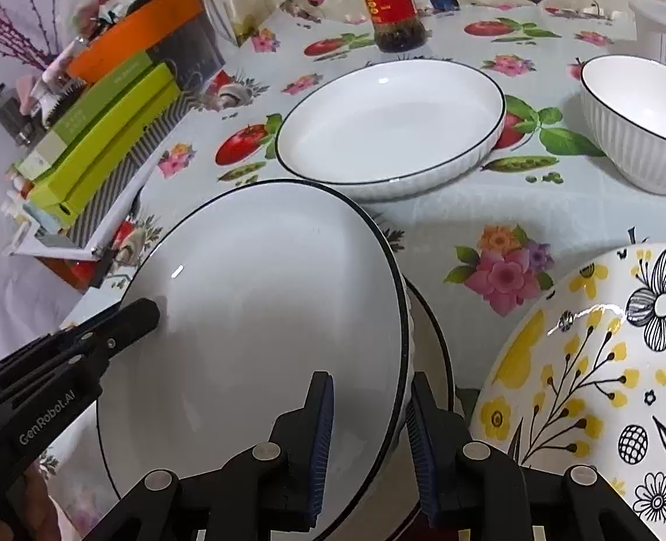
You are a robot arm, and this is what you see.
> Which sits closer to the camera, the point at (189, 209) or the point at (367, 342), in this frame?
the point at (367, 342)
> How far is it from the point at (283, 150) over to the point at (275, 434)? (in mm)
223 mm
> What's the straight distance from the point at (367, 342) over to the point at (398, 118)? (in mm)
223 mm
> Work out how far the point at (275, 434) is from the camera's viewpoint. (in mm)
88 mm
